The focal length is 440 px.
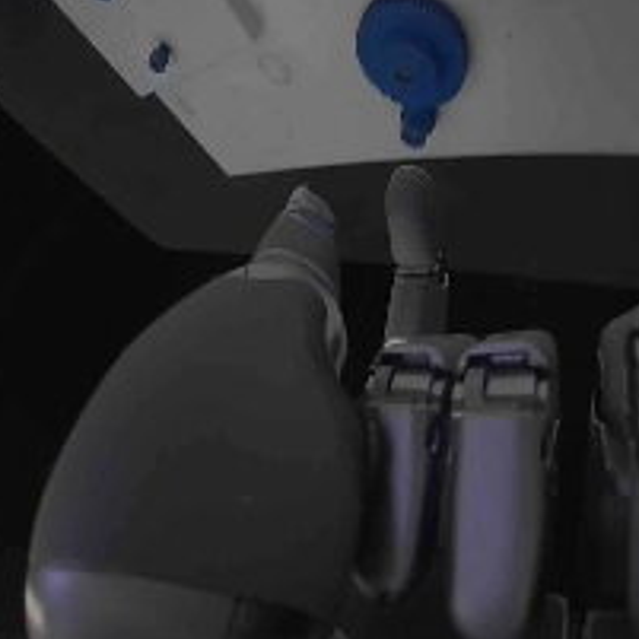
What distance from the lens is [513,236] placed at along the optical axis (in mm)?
313

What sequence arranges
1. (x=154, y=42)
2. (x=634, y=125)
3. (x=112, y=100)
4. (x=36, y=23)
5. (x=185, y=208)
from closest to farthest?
(x=634, y=125)
(x=154, y=42)
(x=36, y=23)
(x=112, y=100)
(x=185, y=208)

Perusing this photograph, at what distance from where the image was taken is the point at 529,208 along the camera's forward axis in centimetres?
27.9

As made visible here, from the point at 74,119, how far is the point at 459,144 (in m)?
0.427

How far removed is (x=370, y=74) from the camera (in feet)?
0.718

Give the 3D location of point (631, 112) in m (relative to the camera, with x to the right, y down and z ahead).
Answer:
(0.161, -0.085, 0.178)

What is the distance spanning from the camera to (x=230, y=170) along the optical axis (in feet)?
1.313

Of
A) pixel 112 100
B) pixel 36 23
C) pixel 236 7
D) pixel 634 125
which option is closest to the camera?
pixel 634 125

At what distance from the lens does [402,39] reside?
7.47 inches

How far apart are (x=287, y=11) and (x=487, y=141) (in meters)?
0.136

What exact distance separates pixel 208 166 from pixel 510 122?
29.4 cm

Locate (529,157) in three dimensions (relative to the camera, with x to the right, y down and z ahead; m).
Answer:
(0.130, -0.081, 0.242)

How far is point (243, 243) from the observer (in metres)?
0.541

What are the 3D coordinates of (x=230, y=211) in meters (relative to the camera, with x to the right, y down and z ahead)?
(-0.102, -0.098, 0.481)

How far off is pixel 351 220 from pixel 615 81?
0.836ft

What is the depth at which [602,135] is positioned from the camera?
7.81 inches

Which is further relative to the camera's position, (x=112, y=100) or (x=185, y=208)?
(x=185, y=208)

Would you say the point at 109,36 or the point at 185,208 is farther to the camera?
the point at 185,208

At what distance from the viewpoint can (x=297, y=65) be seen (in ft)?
0.845

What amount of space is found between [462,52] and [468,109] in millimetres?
44

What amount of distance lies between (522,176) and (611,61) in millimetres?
98

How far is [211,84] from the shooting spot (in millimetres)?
304

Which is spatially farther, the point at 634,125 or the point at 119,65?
the point at 119,65
